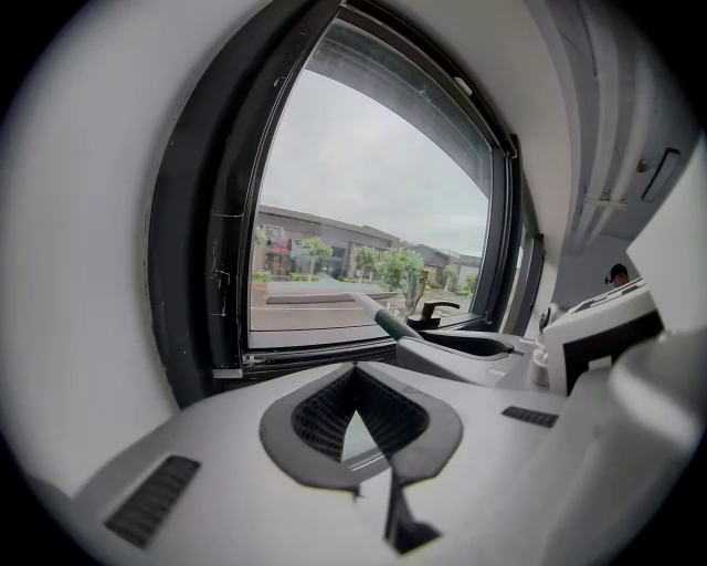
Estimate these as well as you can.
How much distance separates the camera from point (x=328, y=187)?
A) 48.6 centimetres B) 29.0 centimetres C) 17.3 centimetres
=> B
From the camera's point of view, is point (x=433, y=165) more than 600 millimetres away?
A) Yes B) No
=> B
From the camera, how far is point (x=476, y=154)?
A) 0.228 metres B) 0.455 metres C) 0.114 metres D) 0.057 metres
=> B
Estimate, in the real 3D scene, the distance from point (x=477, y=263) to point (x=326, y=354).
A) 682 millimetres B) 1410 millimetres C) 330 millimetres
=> A
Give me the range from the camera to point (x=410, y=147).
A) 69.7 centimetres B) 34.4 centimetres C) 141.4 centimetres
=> B
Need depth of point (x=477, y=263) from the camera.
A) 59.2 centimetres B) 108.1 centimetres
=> A
